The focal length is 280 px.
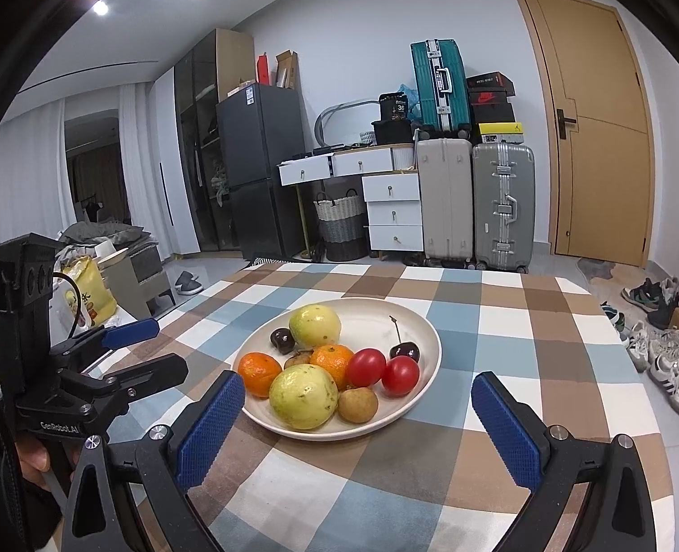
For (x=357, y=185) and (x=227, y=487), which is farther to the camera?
(x=357, y=185)

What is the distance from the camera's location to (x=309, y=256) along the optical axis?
8.295ft

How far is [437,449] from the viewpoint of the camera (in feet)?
0.610

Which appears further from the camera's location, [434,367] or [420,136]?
[420,136]

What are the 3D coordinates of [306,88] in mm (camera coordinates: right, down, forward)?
(-356, -1881, 2277)

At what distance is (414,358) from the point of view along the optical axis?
270 millimetres

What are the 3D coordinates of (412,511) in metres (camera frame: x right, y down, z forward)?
(0.050, 0.168, 0.139)

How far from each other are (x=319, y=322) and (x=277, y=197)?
221.5cm

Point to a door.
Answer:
(601, 134)

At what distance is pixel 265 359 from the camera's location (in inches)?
10.80

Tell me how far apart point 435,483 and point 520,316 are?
0.278 metres

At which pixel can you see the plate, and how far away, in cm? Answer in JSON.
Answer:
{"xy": [429, 346], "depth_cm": 28.9}

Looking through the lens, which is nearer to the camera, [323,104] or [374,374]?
[374,374]

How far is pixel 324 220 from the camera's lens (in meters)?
2.245

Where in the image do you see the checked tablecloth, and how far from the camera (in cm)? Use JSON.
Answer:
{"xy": [522, 393], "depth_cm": 21.3}

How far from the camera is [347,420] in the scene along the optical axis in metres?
0.226

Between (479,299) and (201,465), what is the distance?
1.405 feet

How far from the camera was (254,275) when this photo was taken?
0.666 metres

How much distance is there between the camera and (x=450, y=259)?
1859 mm

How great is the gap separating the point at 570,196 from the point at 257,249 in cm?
297.2
